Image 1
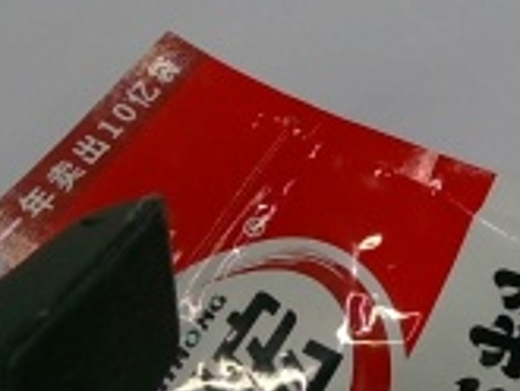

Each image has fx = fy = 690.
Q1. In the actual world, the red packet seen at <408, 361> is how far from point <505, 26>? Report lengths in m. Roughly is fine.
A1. 0.11 meters

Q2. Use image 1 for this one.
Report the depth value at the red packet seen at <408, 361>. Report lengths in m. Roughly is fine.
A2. 0.14 meters

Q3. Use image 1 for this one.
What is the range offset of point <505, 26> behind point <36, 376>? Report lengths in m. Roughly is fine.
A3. 0.13 meters

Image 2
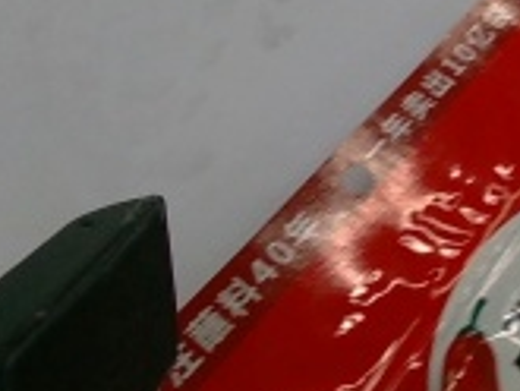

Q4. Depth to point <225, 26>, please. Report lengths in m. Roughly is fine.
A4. 0.24 meters

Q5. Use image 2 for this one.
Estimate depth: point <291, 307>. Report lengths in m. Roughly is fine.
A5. 0.15 meters

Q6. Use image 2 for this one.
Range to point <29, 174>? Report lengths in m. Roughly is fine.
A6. 0.23 meters

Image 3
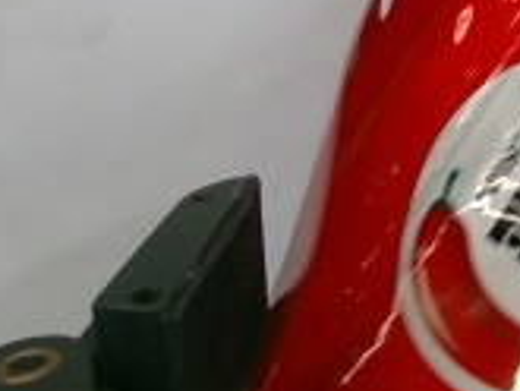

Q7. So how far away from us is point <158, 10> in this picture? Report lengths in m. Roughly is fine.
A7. 0.18 meters

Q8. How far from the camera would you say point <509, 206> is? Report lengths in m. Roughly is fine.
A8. 0.13 meters

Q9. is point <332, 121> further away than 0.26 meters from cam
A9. No

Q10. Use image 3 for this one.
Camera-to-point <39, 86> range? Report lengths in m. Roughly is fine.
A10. 0.17 meters

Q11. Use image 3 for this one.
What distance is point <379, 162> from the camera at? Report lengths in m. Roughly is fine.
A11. 0.14 meters

